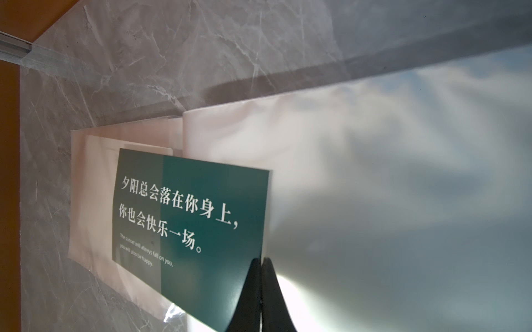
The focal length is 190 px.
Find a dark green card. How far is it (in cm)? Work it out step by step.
Position in the image: (189, 208)
Endpoints: (175, 303), (196, 160)
Size in the image = √((196 − 175)² + (303 − 160)²) = 145 px
Physical size ≈ 9.3 cm
Depth = focal length × physical size ÷ size in the image = 190 × 9.3 ÷ 145 = 12.2 cm
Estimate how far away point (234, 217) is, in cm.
10.7
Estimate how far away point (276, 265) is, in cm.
9.8
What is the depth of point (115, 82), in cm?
21.2
